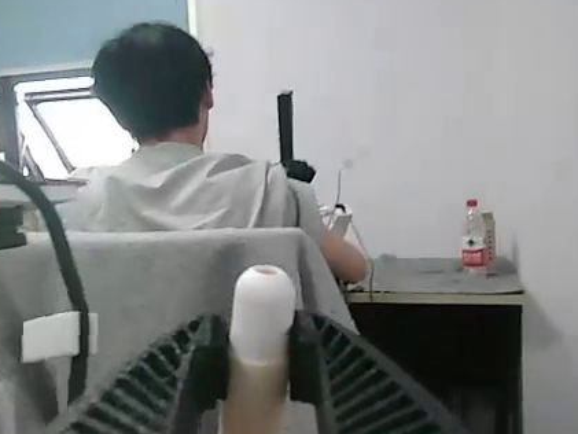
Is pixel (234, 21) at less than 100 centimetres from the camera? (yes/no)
no

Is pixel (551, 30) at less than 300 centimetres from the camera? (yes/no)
yes

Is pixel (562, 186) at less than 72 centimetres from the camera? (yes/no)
no

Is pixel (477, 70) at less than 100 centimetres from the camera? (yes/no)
no

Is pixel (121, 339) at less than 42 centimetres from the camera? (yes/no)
no

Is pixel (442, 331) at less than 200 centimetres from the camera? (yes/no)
yes

